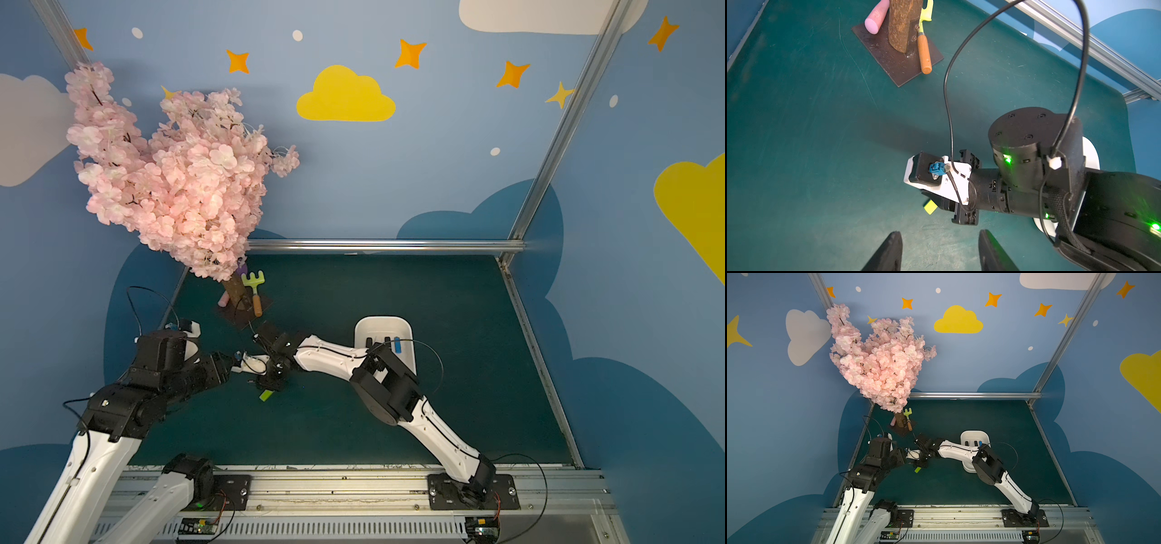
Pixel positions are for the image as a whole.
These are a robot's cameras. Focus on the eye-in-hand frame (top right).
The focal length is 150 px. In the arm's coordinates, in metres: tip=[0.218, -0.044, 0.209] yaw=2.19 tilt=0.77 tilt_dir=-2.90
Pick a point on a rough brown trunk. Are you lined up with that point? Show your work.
Rough brown trunk: pixel (901, 25)
Where the gripper would land if it went straight down: (905, 196)
Error right in the image ≈ -0.029 m
Error up in the image ≈ 0.276 m
Image right, in the arm's axes = (cos(yaw), sin(yaw)) = (cos(2.19), sin(2.19)) = (-0.580, 0.814)
Image up, in the arm's axes = (-sin(yaw), cos(yaw)) = (-0.814, -0.580)
Move = error right · image right + error up · image up = -0.029 · (-0.580, 0.814) + 0.276 · (-0.814, -0.580) = (-0.208, -0.184) m
Goal = tip + move = (0.218, -0.044) + (-0.208, -0.184) = (0.010, -0.228) m
Distance to move = √((-0.208)² + (-0.184)²) = 0.278 m
Lined up (within 0.02 m)? 0.278 ≥ 0.02, so no
